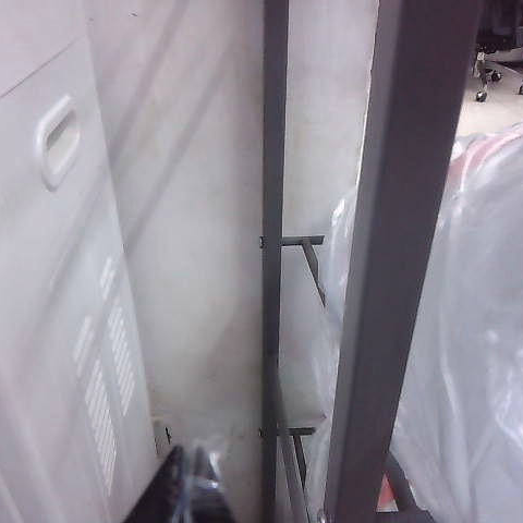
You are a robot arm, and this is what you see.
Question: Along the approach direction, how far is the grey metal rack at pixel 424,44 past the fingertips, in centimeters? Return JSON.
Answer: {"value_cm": 5.8}

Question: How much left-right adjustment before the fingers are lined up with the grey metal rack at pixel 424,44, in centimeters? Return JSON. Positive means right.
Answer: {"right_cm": 5.1}

